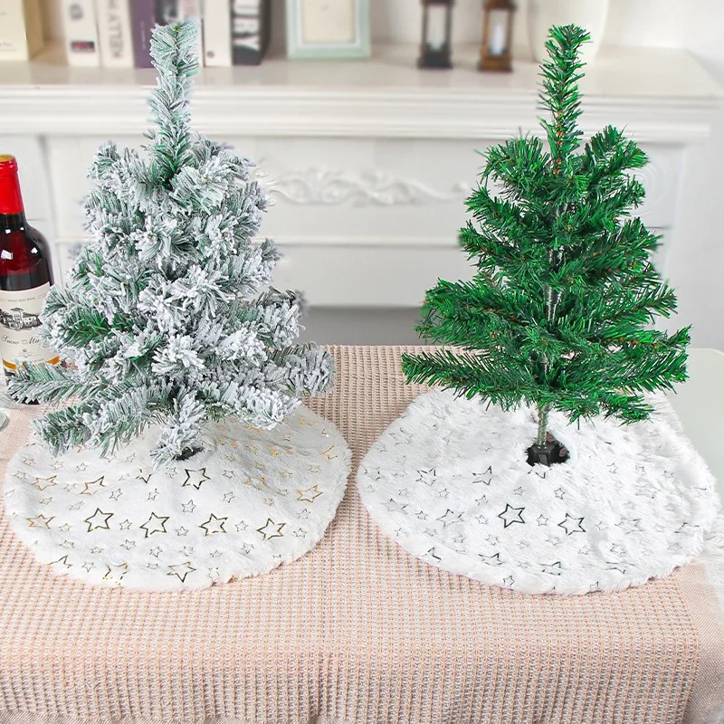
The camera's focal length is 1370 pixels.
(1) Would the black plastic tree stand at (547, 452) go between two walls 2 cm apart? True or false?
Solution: False.
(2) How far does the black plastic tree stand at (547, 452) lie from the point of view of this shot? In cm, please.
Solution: Maybe 141.2 cm.
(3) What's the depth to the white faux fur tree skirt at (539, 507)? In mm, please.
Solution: It's roughly 1355 mm from the lens.
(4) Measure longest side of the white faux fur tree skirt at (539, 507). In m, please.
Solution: My estimate is 0.360 m.
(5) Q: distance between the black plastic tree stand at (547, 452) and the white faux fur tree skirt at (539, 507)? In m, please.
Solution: approx 0.077 m
